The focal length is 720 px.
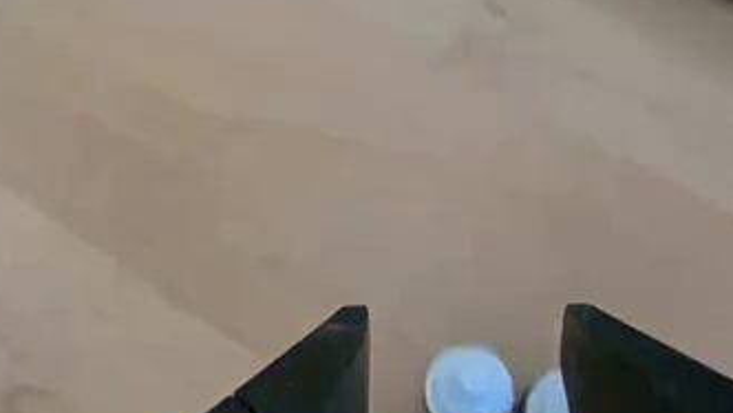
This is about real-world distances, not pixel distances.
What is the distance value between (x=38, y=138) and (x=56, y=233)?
30 millimetres

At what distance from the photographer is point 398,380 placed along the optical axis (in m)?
0.175

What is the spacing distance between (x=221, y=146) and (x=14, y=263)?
63mm

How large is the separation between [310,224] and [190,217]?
33 millimetres

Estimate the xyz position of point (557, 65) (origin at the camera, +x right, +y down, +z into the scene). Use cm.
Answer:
(5.5, -4.1, 20.3)

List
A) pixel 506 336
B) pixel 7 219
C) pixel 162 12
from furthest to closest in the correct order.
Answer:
1. pixel 162 12
2. pixel 7 219
3. pixel 506 336

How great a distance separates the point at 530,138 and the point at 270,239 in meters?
0.076

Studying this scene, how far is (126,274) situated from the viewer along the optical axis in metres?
0.190

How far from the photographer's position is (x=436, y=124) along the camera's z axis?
0.654 ft

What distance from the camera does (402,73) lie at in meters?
0.206

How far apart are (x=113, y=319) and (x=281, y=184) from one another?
56 millimetres

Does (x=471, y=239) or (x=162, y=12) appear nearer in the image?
(x=471, y=239)

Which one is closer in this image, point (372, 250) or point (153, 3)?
point (372, 250)

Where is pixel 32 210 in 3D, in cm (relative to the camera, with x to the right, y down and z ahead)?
(-9.2, 0.1, 19.9)

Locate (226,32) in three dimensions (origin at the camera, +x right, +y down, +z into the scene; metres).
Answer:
(-0.042, -0.052, 0.216)

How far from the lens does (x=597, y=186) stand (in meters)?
0.189

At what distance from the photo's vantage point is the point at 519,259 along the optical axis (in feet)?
0.602

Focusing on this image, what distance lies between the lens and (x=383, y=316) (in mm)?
181

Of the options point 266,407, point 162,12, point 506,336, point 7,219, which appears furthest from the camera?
point 162,12

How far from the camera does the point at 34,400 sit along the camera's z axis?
7.08 inches

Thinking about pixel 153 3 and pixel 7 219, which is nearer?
pixel 7 219

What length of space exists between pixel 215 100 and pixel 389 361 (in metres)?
0.090

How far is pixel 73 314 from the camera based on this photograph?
7.36 inches
